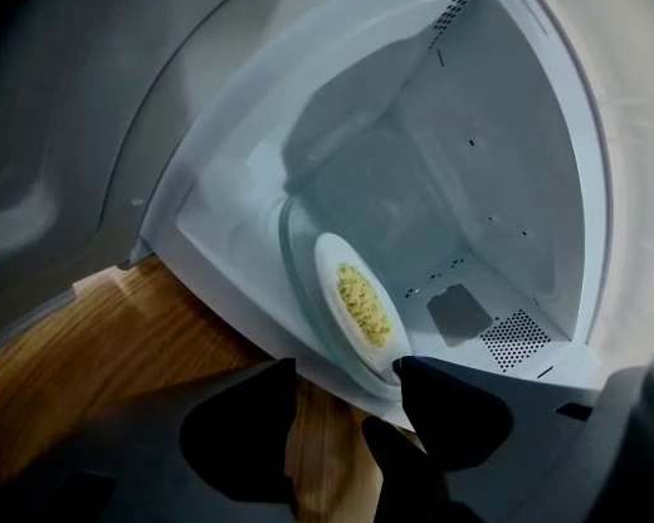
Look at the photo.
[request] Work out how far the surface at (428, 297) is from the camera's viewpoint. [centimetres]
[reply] 29.5 cm
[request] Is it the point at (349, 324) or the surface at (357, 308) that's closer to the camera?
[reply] the point at (349, 324)
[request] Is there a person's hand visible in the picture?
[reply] No, there is no person's hand in view.
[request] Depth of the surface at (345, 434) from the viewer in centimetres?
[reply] 12.9 cm
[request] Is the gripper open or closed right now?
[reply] It is open.
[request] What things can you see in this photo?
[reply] An open white microwave with a glass turntable, a white dish of crumbly yellow food, a wooden surface and dark gripper fingers are in view.
